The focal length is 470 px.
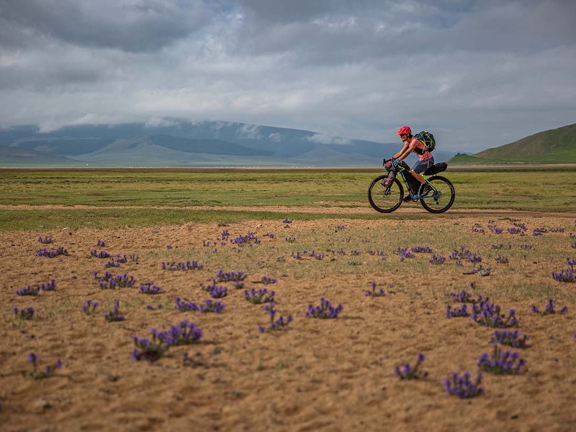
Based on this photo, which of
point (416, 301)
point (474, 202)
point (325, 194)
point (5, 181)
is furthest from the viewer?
point (5, 181)

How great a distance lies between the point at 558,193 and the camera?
39.8 m

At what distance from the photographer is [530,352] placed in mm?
5891

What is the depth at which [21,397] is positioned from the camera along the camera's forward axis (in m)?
4.73

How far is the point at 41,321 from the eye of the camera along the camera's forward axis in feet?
23.0

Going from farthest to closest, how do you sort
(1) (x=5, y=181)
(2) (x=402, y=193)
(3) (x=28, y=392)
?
(1) (x=5, y=181), (2) (x=402, y=193), (3) (x=28, y=392)

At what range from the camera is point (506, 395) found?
4.79 m

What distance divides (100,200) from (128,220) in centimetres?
1381

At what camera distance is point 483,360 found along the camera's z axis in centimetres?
546

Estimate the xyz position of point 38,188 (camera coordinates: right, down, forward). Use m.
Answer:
(-25.95, -2.89, 49.35)

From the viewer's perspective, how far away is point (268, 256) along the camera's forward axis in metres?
12.0

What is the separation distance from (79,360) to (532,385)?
202 inches

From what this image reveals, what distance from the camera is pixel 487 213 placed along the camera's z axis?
23096 mm

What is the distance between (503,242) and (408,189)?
6.97 meters

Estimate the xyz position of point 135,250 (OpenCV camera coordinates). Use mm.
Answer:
(-4307, 984, 13319)

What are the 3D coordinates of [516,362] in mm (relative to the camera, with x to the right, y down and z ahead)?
(2733, 1748, 5562)

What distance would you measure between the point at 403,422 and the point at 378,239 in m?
10.5

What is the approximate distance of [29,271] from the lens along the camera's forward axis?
34.6 feet

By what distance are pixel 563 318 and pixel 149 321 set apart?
6357 mm

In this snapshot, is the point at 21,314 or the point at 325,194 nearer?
the point at 21,314

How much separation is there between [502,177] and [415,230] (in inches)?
2656

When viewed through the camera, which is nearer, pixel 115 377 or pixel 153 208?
pixel 115 377

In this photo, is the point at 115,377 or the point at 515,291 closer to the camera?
the point at 115,377
